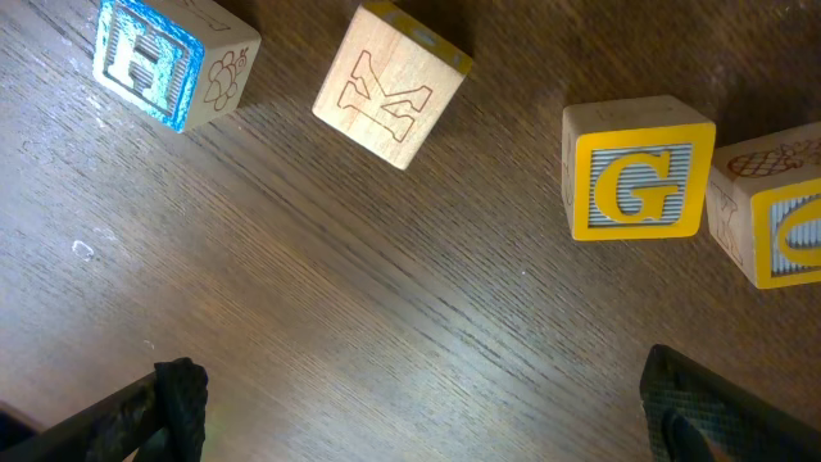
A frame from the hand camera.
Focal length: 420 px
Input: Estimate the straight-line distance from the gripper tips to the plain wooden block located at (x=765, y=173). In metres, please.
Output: 0.103
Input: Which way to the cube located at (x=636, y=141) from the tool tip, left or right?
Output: right
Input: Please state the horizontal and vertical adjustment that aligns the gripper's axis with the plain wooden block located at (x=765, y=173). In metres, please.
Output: right: 0.091, up: 0.039
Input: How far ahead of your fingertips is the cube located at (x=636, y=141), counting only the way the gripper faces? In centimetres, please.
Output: 2.9
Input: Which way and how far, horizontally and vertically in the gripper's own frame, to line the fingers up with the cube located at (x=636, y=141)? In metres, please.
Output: right: 0.056, up: 0.048
